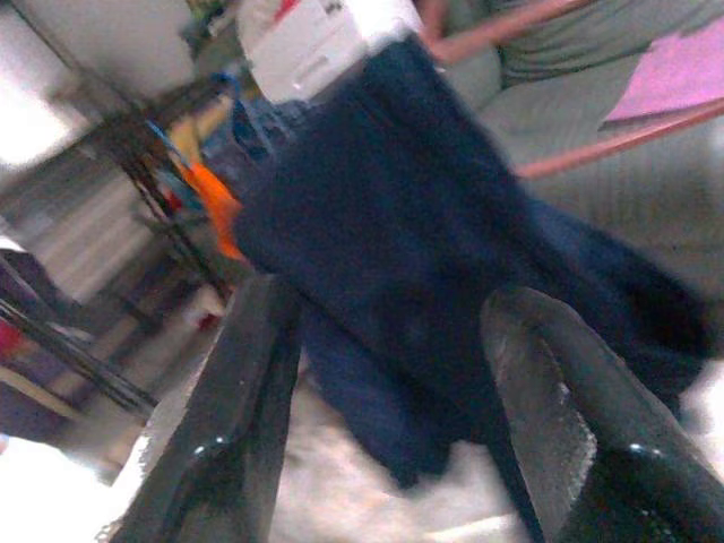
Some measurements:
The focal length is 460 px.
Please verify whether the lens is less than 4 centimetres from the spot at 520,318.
No.
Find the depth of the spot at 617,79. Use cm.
92.3
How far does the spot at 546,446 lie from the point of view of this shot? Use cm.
7.1
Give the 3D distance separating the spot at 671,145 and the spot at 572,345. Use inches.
30.8
